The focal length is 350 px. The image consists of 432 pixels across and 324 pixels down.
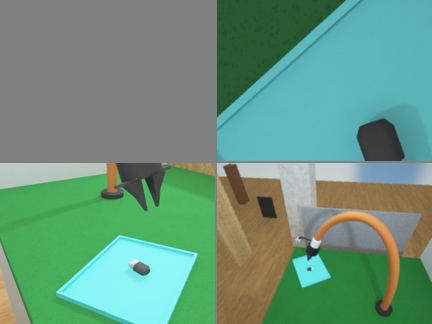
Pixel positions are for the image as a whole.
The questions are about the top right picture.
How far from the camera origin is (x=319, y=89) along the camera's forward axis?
248 millimetres

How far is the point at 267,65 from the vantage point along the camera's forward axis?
25.8 cm

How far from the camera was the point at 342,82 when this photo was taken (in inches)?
9.65

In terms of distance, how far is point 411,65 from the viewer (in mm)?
236

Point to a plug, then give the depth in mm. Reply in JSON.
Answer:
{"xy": [383, 153], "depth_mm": 223}

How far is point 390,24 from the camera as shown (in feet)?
0.78
